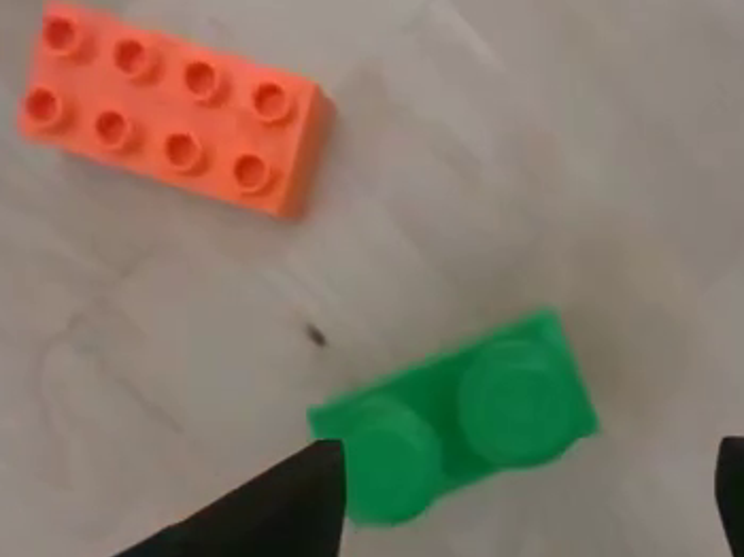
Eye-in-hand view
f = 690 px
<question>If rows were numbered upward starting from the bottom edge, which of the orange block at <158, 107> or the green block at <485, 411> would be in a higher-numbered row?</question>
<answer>the orange block</answer>
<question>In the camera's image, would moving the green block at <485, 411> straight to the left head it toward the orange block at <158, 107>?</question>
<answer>yes</answer>
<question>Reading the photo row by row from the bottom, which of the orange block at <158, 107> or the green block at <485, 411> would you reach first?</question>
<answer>the green block</answer>
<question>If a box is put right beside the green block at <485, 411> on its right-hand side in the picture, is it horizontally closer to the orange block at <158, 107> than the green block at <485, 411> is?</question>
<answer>no</answer>
